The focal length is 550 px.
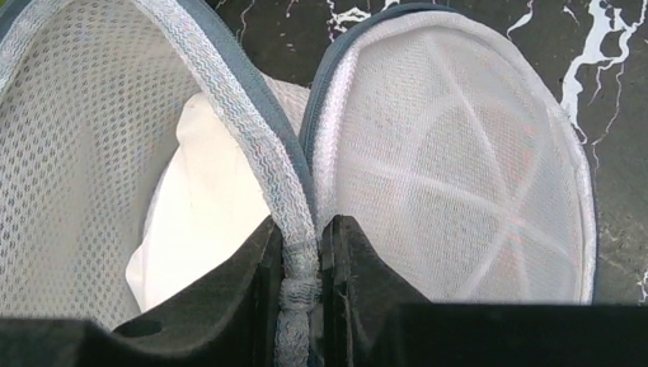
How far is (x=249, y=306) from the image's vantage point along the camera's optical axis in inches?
3.36

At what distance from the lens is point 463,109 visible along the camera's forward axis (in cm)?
17.6

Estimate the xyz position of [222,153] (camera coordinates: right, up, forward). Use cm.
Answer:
(-4.1, 1.3, 22.6)

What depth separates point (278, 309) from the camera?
121mm

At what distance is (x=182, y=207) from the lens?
23.0 cm

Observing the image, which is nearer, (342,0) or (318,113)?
(318,113)

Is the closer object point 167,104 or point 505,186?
point 505,186

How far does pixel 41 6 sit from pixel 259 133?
0.315ft

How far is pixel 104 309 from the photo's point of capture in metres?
0.23

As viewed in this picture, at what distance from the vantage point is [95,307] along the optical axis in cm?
22.3

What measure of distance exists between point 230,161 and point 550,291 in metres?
0.13

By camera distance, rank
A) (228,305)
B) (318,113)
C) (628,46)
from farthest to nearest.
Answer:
(628,46), (318,113), (228,305)

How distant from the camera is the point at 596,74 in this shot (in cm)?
24.6

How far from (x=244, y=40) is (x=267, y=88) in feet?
0.58

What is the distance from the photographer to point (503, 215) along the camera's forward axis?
17.6cm

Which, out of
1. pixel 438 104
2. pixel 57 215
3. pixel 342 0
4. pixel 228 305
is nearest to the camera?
pixel 228 305

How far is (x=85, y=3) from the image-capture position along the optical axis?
0.17 metres

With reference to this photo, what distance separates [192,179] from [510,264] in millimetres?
129

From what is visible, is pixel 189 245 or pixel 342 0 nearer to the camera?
pixel 189 245

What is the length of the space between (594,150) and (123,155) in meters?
0.20

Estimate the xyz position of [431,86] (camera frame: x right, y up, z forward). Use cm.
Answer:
(3.4, 3.1, 17.2)

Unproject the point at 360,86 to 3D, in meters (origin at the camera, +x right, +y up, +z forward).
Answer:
(0.010, 0.028, 0.159)

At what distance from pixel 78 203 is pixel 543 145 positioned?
0.17m
